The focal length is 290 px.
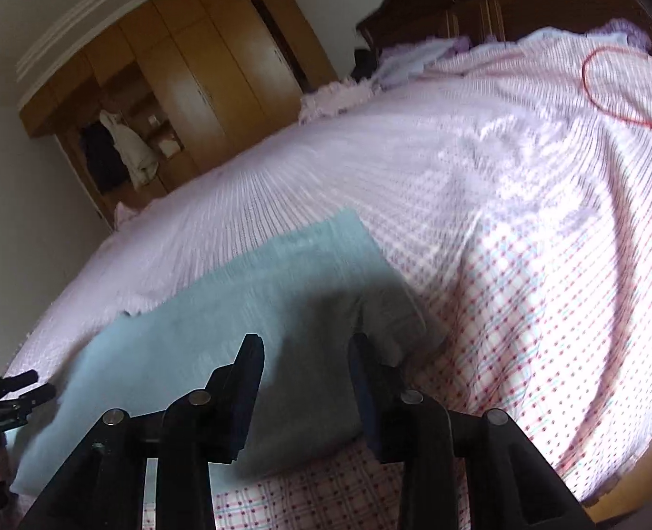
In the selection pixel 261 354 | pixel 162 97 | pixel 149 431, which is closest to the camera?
pixel 149 431

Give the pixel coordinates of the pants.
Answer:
[230,309]

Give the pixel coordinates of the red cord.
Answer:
[651, 125]

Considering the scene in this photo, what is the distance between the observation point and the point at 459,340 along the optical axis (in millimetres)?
120

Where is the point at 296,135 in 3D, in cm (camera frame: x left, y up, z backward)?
(9.7, 44.5, -94.0)

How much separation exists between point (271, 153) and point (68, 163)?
3644mm

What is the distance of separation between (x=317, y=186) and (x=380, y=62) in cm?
164.0

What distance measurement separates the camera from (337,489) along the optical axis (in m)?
0.098

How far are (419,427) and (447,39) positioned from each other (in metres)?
1.409

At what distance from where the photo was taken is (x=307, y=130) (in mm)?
913

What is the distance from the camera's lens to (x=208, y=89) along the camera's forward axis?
7.588 feet

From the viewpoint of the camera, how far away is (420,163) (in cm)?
28.9

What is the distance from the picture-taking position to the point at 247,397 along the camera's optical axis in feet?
0.278

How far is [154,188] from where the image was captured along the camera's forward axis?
9.726 feet

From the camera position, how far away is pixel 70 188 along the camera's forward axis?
2.429 m

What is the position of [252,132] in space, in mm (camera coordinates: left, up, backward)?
(706, 1296, -2605)

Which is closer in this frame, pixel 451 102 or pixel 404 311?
pixel 404 311

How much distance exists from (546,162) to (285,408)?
26.5cm

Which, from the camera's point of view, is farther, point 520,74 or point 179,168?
point 179,168
